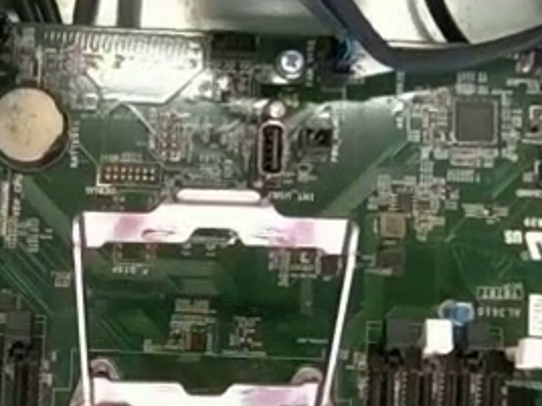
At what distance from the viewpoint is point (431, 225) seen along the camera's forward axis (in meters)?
0.226

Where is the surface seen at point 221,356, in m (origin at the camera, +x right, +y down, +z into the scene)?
(-0.013, 0.041, 0.213)

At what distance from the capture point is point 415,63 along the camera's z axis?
219 millimetres

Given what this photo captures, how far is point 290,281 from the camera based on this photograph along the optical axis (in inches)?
8.60

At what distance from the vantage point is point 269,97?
8.90 inches

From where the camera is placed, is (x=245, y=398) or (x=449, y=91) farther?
(x=449, y=91)

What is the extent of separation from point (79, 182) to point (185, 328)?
49 mm

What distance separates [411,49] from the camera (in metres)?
0.218

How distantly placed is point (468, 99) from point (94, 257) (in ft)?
0.368

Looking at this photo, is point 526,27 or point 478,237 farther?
point 526,27

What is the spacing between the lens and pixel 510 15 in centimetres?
25.3

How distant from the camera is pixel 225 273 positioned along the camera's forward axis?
0.710ft

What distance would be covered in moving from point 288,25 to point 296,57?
0.068 ft

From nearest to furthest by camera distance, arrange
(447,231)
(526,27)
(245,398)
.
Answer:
(245,398)
(447,231)
(526,27)

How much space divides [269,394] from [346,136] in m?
0.074

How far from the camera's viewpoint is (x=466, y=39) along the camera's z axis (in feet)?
0.786

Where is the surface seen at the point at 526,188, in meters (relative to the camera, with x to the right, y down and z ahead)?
(0.070, -0.003, 0.231)

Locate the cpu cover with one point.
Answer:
(116, 223)
